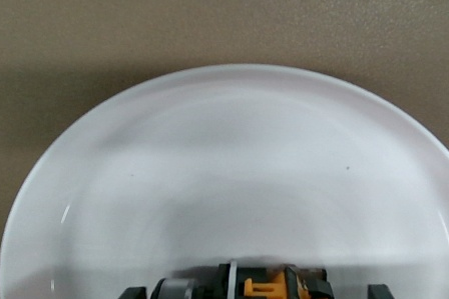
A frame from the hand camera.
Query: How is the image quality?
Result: Dim, slightly soft and grainy.
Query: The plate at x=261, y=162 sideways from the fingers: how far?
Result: 0.3cm right
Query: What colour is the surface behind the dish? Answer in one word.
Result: Brown
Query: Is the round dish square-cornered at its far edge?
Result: No, its edge is curved.
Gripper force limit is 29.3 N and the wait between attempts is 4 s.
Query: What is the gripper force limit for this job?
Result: The gripper force limit is 29.3 N.
